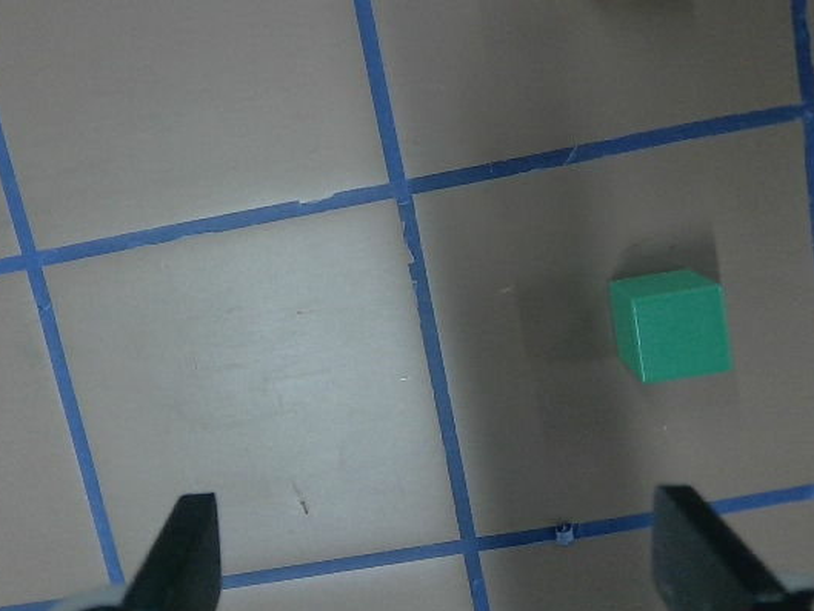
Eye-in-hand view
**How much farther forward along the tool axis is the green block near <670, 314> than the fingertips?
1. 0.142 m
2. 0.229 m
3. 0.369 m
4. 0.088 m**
2. 0.229 m

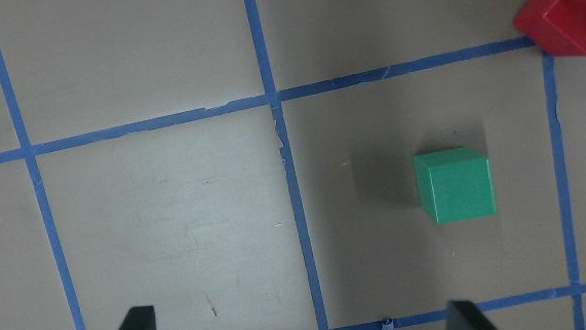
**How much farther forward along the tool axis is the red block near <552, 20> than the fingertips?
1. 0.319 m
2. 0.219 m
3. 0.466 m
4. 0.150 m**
2. 0.219 m

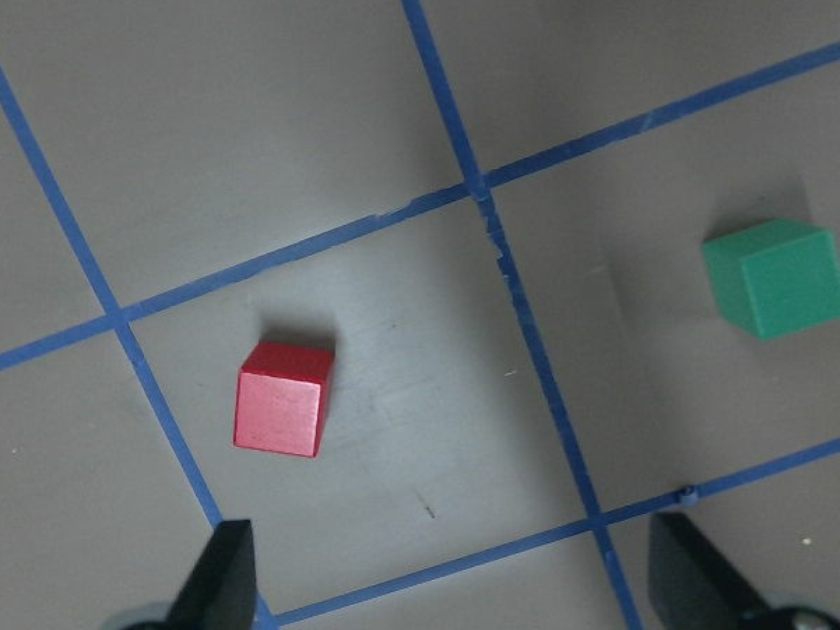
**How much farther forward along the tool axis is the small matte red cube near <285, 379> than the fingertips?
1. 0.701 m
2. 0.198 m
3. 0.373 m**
2. 0.198 m

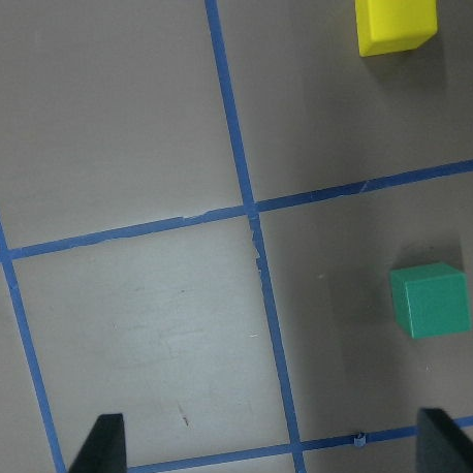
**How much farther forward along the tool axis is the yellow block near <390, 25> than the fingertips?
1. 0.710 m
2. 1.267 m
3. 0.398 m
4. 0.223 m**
4. 0.223 m

